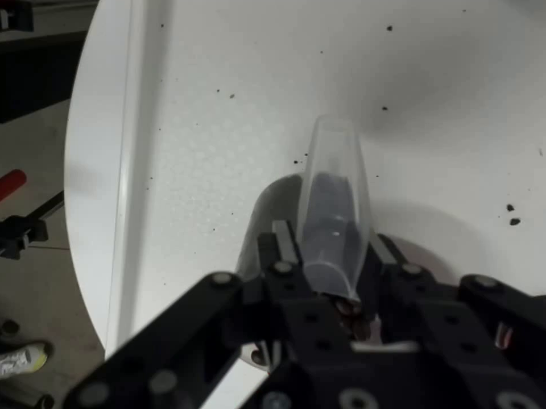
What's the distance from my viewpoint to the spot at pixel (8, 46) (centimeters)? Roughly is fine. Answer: The camera is 47 cm from the spot at pixel (8, 46).
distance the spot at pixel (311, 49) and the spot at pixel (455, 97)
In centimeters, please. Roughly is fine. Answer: My estimate is 11 cm.
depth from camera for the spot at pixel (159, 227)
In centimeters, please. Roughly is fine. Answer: 39 cm.
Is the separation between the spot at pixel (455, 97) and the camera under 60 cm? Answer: Yes.
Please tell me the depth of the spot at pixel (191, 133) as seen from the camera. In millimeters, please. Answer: Close to 341 mm.
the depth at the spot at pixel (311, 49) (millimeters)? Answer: The depth is 300 mm.
